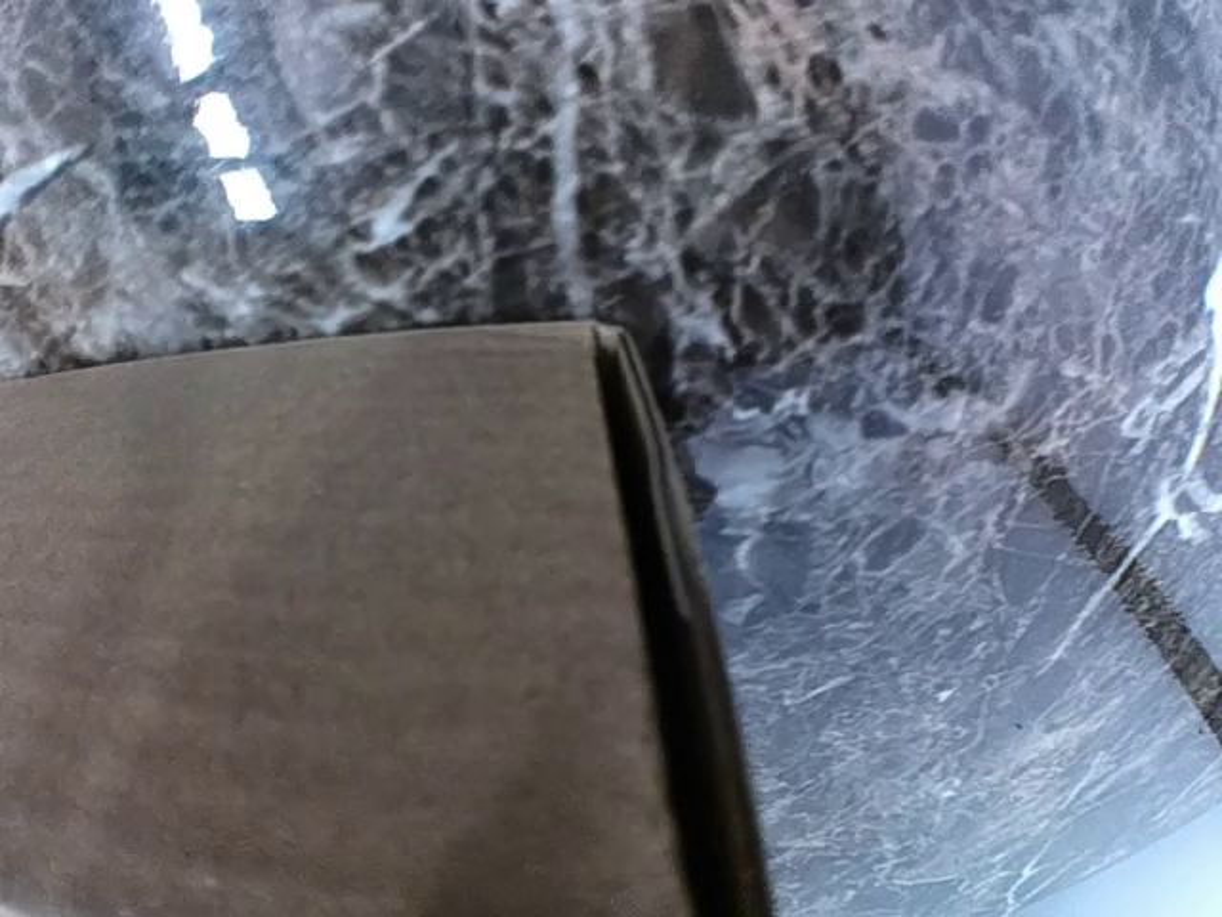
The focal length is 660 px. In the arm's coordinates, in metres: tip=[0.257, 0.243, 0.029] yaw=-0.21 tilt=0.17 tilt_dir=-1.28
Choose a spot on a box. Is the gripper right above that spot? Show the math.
Box: pixel (358, 640)
Where the gripper would land: (588, 710)
Offset right in the picture ≈ -0.018 m
Offset up in the picture ≈ 0.063 m
Picture right, in the arm's axes = (cos(yaw), sin(yaw)) = (cos(-0.21), sin(-0.21)) = (0.978, -0.208)
Picture up, in the arm's axes = (-sin(yaw), cos(yaw)) = (0.208, 0.978)
Move = offset right × picture right + offset up × picture up = -0.018 × (0.978, -0.208) + 0.063 × (0.208, 0.978) = (-0.004, 0.065) m
Goal = tip + move = (0.257, 0.243) + (-0.004, 0.065) = (0.253, 0.308) m
Length of the move = √((-0.004)² + 0.065²) = 0.065 m
Lined up (within 0.02 m)? 0.065 ≥ 0.02, so no
